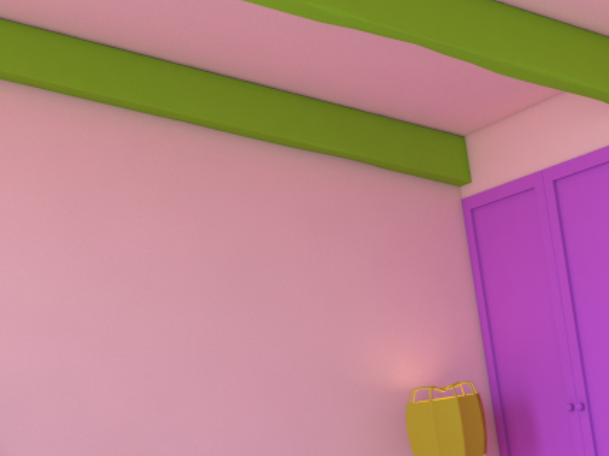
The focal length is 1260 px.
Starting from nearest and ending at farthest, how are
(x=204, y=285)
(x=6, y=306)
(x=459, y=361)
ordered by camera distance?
(x=6, y=306) < (x=204, y=285) < (x=459, y=361)

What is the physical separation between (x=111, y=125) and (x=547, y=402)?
2862 mm

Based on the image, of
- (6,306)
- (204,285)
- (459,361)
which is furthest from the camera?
(459,361)

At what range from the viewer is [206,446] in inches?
265

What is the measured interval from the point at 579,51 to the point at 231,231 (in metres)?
2.20

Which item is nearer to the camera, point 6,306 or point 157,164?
point 6,306

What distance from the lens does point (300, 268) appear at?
714cm

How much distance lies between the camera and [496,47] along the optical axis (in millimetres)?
5660

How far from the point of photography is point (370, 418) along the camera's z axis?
7161 mm

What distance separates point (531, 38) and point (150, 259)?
235cm

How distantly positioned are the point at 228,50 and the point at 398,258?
5.38ft

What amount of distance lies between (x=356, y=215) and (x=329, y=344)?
2.56ft

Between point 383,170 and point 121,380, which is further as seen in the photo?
point 383,170

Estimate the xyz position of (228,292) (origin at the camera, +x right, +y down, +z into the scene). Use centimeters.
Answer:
(-41, 36, 694)

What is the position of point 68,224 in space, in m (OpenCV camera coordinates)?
(-1.22, -0.01, 6.63)

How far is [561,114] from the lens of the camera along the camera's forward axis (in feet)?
22.1

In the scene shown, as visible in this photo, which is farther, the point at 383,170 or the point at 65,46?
the point at 383,170

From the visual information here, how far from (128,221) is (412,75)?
1.69 meters

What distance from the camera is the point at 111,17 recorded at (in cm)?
638

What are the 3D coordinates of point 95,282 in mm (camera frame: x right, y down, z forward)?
(-1084, 289, 6633)

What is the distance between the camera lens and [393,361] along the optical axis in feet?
23.9

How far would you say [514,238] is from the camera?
23.7 feet

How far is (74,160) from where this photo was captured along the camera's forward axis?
6706 millimetres
